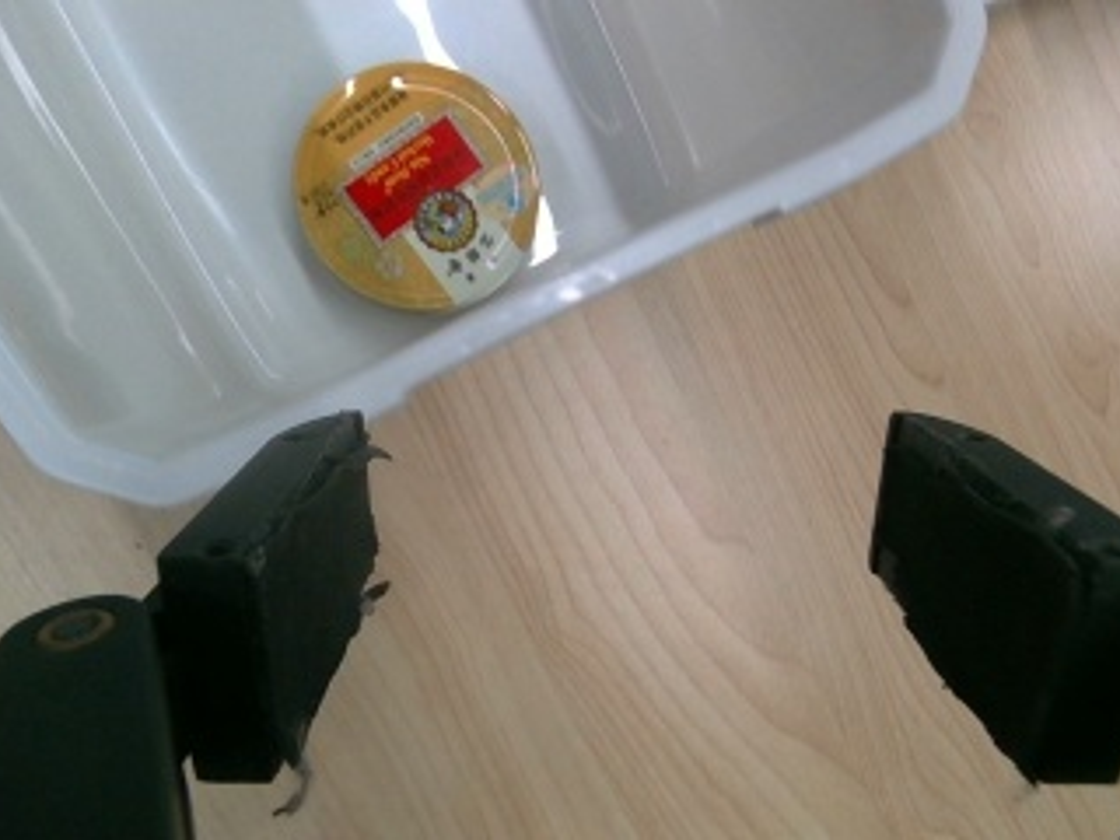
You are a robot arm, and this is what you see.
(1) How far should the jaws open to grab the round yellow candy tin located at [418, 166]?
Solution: That'd be about 0.067 m.
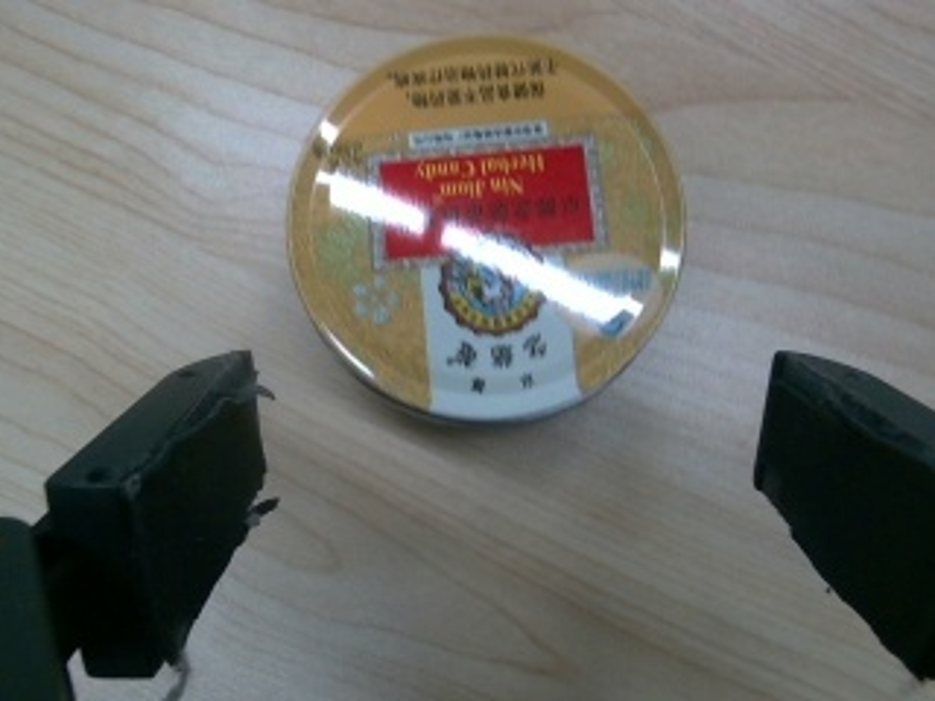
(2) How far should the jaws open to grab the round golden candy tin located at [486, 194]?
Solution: That'd be about 0.068 m.
